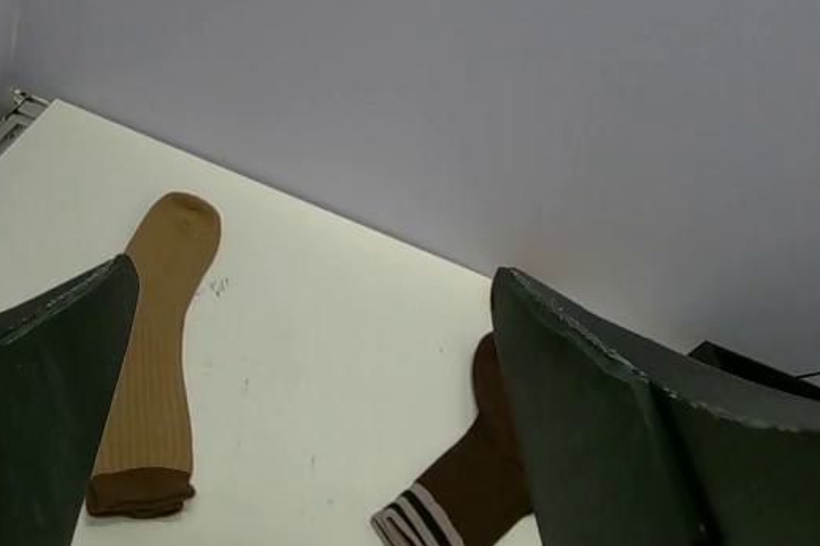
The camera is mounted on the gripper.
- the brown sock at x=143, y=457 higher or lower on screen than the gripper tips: lower
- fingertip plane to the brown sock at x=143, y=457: 6.1 centimetres
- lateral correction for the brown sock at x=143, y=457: left
